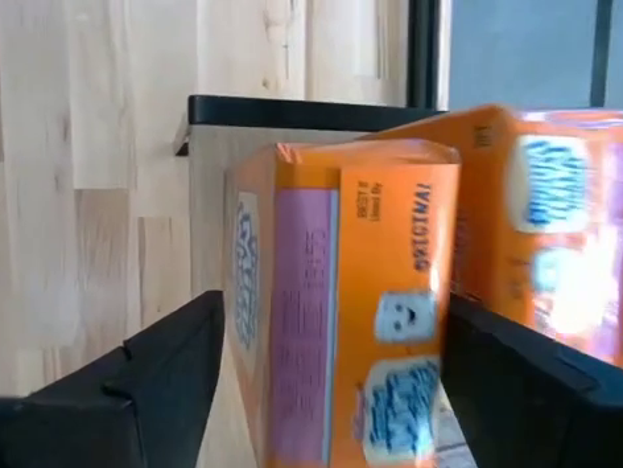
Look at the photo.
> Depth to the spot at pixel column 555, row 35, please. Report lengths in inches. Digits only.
61.8
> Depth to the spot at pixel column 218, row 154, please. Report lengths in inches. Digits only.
7.5
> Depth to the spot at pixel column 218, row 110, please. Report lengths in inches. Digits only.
6.4
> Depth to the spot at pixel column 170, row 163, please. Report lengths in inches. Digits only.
12.9
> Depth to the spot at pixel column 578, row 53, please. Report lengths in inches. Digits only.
63.6
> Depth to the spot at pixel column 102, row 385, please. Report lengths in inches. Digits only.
2.3
